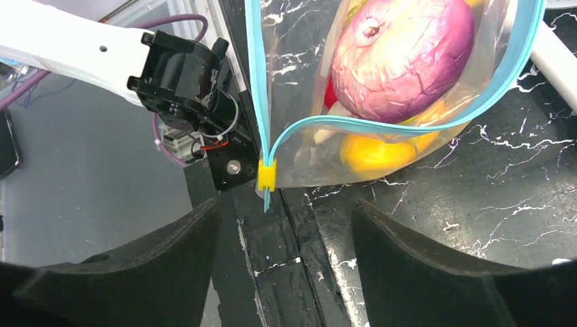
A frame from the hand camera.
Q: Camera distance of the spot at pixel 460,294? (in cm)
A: 5.4 centimetres
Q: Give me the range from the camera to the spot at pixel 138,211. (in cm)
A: 42.8 centimetres
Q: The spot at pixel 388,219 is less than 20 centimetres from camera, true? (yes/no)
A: yes
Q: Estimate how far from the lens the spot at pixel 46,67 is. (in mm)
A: 279 millimetres
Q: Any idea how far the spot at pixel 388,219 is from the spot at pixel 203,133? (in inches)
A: 12.5 inches
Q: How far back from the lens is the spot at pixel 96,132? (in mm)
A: 492 millimetres
